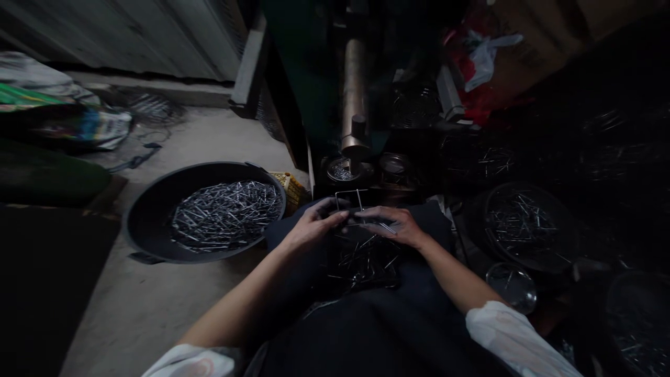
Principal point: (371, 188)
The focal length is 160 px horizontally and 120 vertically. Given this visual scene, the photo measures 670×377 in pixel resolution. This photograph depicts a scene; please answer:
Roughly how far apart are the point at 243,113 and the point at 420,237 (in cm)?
42.1

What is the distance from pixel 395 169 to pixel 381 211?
0.610 m

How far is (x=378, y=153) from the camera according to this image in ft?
2.534

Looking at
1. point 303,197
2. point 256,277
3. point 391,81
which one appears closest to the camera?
point 256,277

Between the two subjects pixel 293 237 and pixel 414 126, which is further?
pixel 414 126

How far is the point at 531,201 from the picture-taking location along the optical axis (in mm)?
623

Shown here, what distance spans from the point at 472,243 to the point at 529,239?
17.5 cm

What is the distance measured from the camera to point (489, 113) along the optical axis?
70.4 centimetres

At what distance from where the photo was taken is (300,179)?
3.314ft

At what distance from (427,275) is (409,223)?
20.2 centimetres

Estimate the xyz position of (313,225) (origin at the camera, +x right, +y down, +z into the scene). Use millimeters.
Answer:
(-94, 80, 267)

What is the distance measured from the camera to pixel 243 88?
0.271 m

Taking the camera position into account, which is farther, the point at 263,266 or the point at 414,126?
the point at 414,126

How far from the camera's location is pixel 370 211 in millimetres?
304

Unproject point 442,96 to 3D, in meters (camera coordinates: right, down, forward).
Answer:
(0.143, -0.242, 0.330)

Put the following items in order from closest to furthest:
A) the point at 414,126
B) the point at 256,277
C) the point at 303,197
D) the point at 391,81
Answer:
the point at 256,277 < the point at 391,81 < the point at 414,126 < the point at 303,197

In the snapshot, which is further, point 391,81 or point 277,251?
point 391,81

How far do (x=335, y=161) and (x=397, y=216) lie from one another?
1.962ft

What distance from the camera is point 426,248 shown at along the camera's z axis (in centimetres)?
30.9

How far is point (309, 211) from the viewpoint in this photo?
0.293 meters

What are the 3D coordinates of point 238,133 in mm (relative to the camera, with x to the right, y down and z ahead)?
(-851, -458, 1052)

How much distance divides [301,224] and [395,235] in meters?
0.167

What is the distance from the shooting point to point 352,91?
9.38 inches
